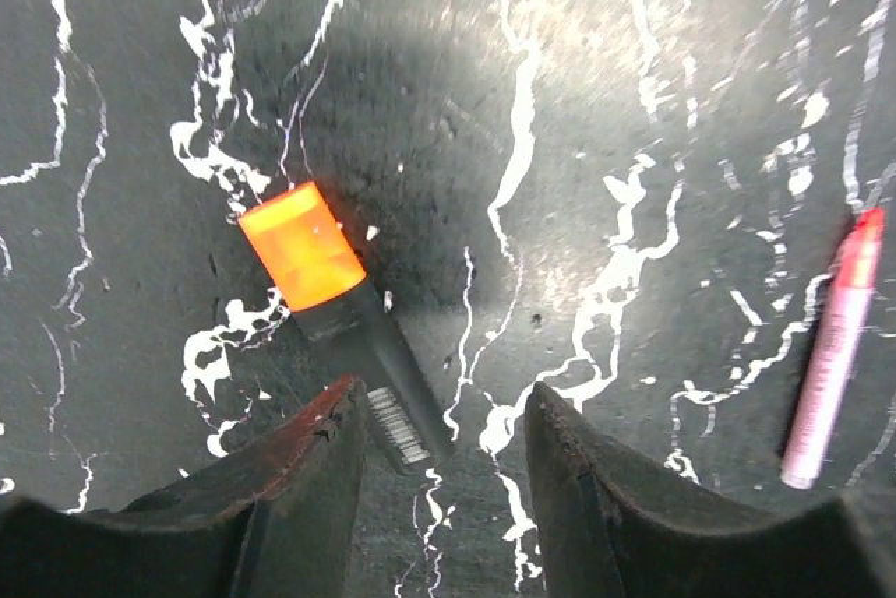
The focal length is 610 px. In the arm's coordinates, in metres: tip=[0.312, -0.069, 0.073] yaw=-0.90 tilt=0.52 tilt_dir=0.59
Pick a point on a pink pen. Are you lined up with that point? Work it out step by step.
Pink pen: pixel (843, 319)
Spot straight below the gripper: (436, 310)
Gap right in the picture ≈ 0.138 m
Gap up in the picture ≈ -0.003 m
Picture right, in the arm's axes = (cos(yaw), sin(yaw)) = (cos(-0.90), sin(-0.90)) = (0.622, -0.783)
Picture up, in the arm's axes = (-sin(yaw), cos(yaw)) = (0.783, 0.622)
Move = gap right × picture right + gap up × picture up = 0.138 × (0.622, -0.783) + (-0.003) × (0.783, 0.622) = (0.083, -0.110) m
Goal = tip + move = (0.312, -0.069) + (0.083, -0.110) = (0.395, -0.179) m
Distance to move = √(0.083² + (-0.110)²) = 0.138 m
Lined up (within 0.02 m)? 0.138 ≥ 0.02, so no
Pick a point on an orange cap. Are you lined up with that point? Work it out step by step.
Orange cap: pixel (292, 232)
Spot straight below the gripper: (436, 310)
Gap right in the picture ≈ -0.042 m
Gap up in the picture ≈ 0.031 m
Picture right, in the arm's axes = (cos(yaw), sin(yaw)) = (cos(-0.90), sin(-0.90)) = (0.622, -0.783)
Picture up, in the arm's axes = (-sin(yaw), cos(yaw)) = (0.783, 0.622)
Move = gap right × picture right + gap up × picture up = -0.042 × (0.622, -0.783) + 0.031 × (0.783, 0.622) = (-0.002, 0.052) m
Goal = tip + move = (0.312, -0.069) + (-0.002, 0.052) = (0.310, -0.017) m
Distance to move = √((-0.002)² + 0.052²) = 0.052 m
Lined up (within 0.02 m)? 0.052 ≥ 0.02, so no
